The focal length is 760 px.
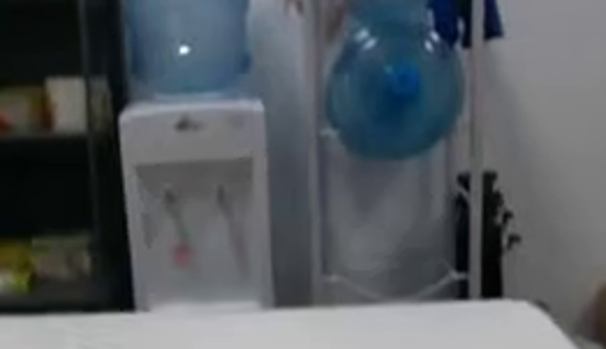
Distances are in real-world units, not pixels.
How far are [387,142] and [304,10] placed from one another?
32.6 cm

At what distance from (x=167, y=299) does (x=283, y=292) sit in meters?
0.454

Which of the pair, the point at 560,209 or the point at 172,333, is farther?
the point at 560,209

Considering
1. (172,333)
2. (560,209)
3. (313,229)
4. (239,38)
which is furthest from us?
(560,209)

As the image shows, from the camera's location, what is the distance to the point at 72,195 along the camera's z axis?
1886 mm

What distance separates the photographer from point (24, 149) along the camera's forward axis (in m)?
1.851

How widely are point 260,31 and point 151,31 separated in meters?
0.344

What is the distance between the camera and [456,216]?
1.907m

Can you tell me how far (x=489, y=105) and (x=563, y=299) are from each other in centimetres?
54.9

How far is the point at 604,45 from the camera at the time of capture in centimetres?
190.4

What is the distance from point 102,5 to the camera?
1.777 m

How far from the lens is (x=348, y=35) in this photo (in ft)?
5.163

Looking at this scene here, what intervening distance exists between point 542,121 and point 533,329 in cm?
141.1

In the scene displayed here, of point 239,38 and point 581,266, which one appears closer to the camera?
point 239,38

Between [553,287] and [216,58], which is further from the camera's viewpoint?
[553,287]

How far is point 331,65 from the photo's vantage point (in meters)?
1.625

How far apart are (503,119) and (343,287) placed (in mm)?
572

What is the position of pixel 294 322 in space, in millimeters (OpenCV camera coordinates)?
(-8, 123, 633)

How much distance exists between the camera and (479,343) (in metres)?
0.588

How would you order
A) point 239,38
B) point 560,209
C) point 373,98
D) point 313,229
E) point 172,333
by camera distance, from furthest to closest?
point 560,209
point 313,229
point 239,38
point 373,98
point 172,333

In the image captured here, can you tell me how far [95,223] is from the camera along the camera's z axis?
163.3 centimetres

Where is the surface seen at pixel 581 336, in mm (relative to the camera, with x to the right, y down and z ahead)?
(711, 421, 2054)

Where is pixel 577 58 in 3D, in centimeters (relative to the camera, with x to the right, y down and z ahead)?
(64.3, -27.4, 190.9)
